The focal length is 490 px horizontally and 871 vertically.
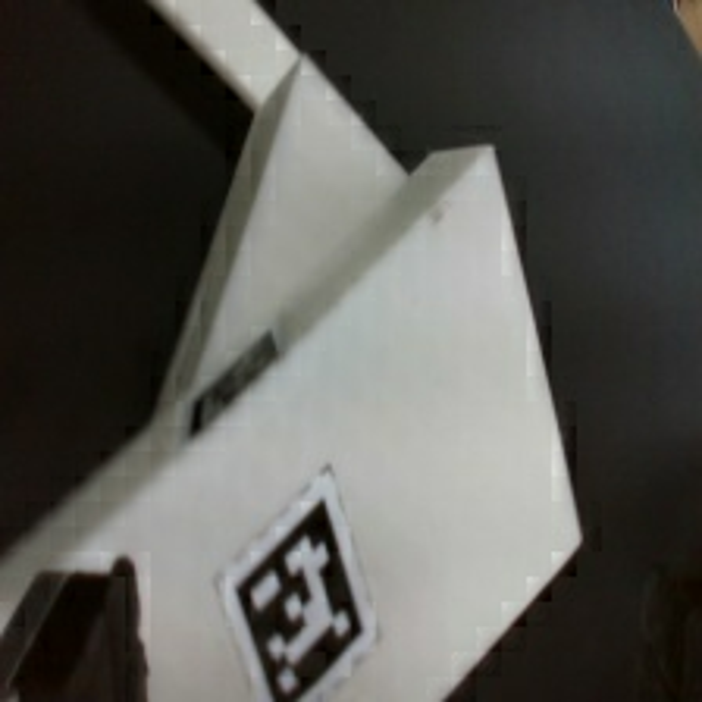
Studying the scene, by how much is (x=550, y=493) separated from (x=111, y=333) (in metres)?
0.204

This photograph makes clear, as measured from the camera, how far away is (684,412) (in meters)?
0.345

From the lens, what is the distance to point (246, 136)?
0.797 ft

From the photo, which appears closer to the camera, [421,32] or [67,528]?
[67,528]

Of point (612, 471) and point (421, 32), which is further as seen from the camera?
point (612, 471)

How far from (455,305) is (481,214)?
0.038 ft

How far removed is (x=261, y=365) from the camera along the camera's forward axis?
10.0 cm

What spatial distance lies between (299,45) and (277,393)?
17.8 centimetres

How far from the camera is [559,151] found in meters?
0.295

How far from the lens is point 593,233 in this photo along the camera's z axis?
1.012 ft

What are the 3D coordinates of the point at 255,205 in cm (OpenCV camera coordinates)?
(-2.4, -1.9, 11.9)

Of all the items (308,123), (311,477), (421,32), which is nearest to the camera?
(311,477)

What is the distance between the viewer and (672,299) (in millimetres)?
331

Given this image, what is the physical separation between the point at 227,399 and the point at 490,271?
0.182 feet

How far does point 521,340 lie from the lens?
10.6 cm

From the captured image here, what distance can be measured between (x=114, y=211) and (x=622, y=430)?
12.34 inches

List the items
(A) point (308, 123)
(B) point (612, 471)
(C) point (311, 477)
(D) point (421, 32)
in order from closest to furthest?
(C) point (311, 477) → (A) point (308, 123) → (D) point (421, 32) → (B) point (612, 471)

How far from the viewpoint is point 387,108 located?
26.2cm

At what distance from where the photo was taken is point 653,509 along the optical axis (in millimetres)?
346

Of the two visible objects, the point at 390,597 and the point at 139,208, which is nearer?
the point at 390,597

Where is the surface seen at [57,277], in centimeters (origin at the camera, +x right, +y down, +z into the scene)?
(-13.6, -1.8, 22.8)

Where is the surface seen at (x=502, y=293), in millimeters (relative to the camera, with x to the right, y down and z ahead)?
(31, -6, 104)

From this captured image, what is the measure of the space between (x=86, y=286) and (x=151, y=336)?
31 millimetres
